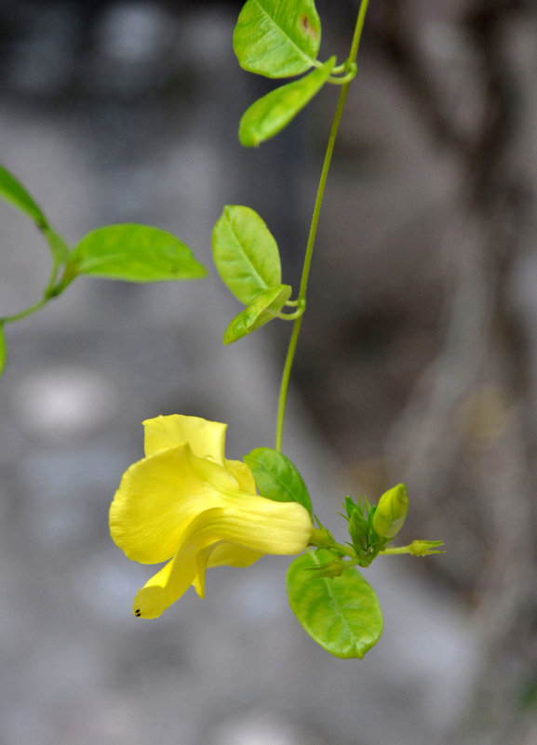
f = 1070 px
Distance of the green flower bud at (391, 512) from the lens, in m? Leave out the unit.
0.280
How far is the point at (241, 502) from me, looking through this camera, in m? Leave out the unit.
0.285
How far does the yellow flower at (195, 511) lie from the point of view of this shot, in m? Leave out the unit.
0.280
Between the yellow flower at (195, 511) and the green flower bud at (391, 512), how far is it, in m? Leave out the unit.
0.051
